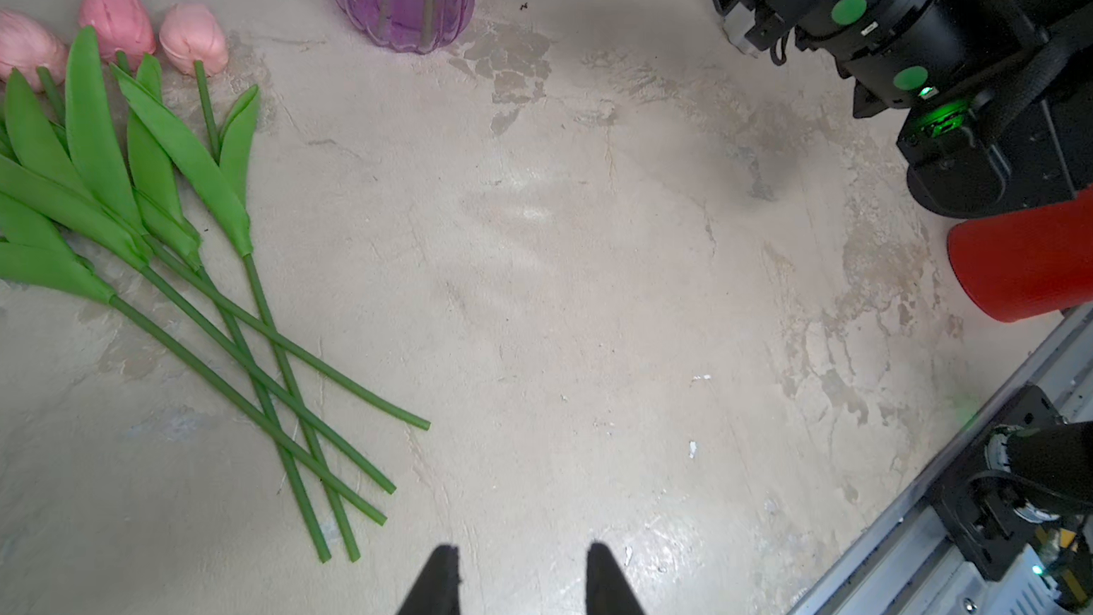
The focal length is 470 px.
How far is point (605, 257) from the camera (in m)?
0.353
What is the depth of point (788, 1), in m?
0.241
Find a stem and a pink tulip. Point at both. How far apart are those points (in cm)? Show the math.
Stem: pixel (141, 320), depth ≈ 24.4 cm
Pink tulip: pixel (113, 10), depth ≈ 26.5 cm
Gap in the image plane ≈ 16.5 cm
Depth gap = 26.5 - 24.4 = 2.1 cm
Straight-line distance = √(gap in the image plane² + depth gap²) = √(16.5² + 2.1²) = 16.6 cm
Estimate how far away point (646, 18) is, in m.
0.465
